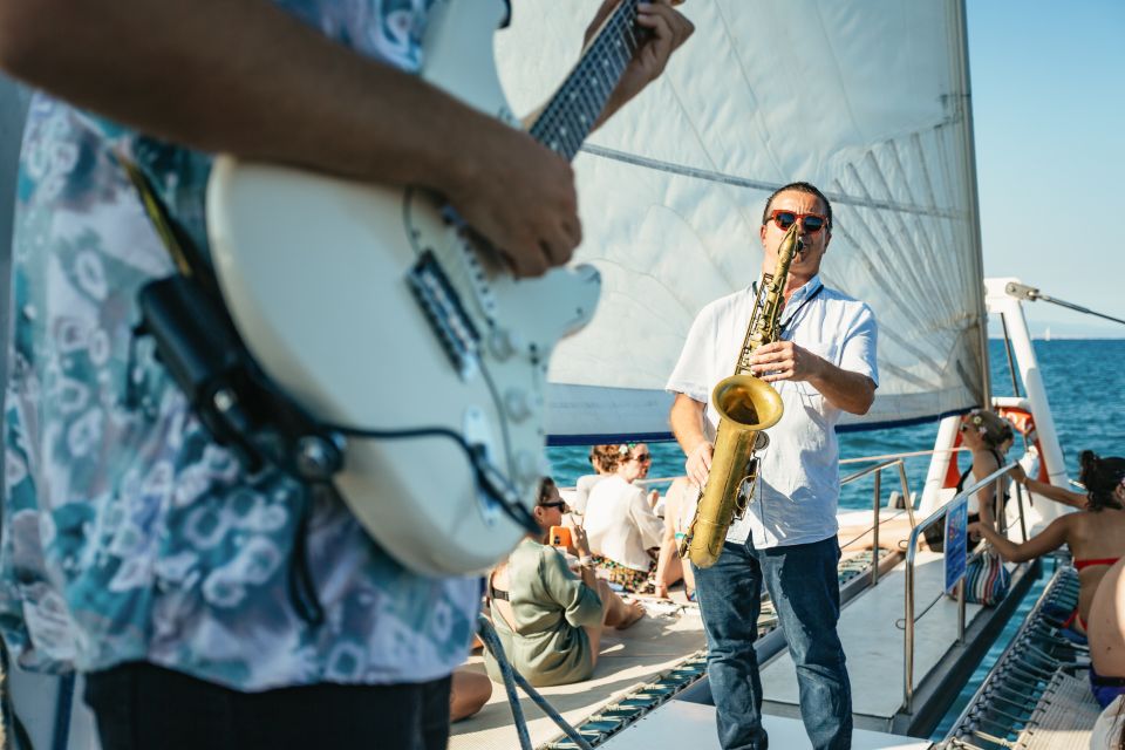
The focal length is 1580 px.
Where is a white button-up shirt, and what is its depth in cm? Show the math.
Location: (805, 414)
Opposite edges: (791, 543), (793, 292)
Size in the image = sqrt((793 - 791)^2 + (543 - 292)^2) = 251 px
Physical size: about 60.3 cm
Depth = focal length * physical size / size in the image = 1580 * 60.3 / 251 = 379.6 cm
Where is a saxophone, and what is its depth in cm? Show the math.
Location: (740, 422)
Opposite edges: (704, 565), (796, 223)
Size in the image = sqrt((796 - 704)^2 + (565 - 223)^2) = 354 px
Physical size: about 84.4 cm
Depth = focal length * physical size / size in the image = 1580 * 84.4 / 354 = 376.7 cm
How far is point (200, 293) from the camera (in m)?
1.955
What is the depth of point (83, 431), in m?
1.976
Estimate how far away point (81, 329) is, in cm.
198.0
